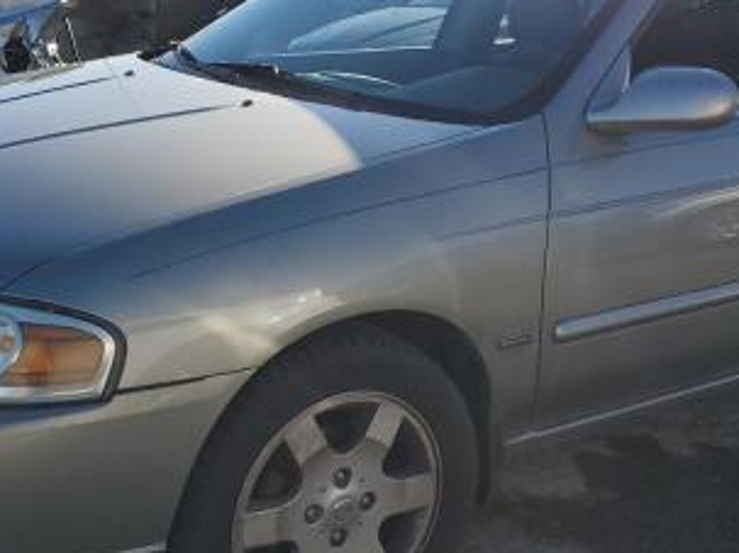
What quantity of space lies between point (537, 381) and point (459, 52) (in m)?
0.93

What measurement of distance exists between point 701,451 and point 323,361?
1.86 metres

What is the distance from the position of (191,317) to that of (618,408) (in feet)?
4.48

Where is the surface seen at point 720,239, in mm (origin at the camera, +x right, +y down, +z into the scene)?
(903, -94, 3467)

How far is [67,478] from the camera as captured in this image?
8.15 feet

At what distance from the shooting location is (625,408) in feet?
11.4

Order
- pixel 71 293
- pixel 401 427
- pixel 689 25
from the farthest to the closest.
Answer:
pixel 689 25 > pixel 401 427 > pixel 71 293

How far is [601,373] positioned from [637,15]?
903 mm

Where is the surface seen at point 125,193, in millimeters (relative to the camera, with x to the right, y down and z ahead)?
(-493, -168, 2724)

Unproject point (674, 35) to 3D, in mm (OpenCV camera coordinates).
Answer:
(828, -656, 3660)

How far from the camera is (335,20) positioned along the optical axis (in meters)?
3.91

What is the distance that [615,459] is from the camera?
13.4 ft

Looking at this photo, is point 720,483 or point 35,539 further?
point 720,483

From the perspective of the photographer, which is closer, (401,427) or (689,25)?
(401,427)

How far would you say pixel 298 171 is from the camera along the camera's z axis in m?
2.83

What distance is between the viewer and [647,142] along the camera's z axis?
10.9 ft

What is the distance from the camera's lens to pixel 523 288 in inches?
121

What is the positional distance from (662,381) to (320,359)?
118 cm

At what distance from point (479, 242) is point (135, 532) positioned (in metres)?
0.97

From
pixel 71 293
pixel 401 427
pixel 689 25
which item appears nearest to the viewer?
pixel 71 293

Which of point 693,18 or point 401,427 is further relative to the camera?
point 693,18

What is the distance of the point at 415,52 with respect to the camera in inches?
142

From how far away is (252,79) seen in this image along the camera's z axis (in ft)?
11.8
